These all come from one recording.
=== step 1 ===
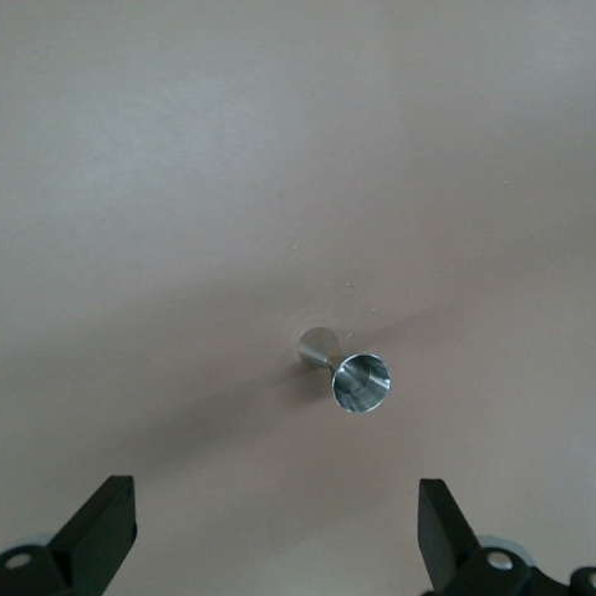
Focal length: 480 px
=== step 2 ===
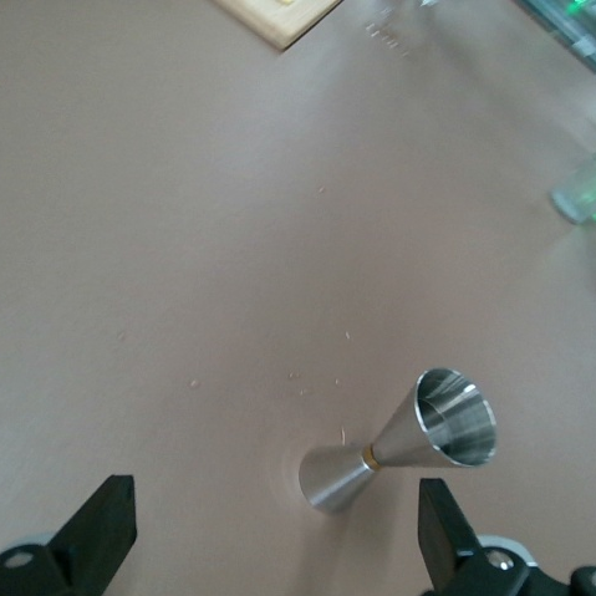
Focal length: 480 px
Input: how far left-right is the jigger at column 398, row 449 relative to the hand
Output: Right: 5.3 centimetres.
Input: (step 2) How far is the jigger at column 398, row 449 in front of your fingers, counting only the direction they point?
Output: About 6.7 centimetres.
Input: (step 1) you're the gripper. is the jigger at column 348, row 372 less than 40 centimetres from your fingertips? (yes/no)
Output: Yes.
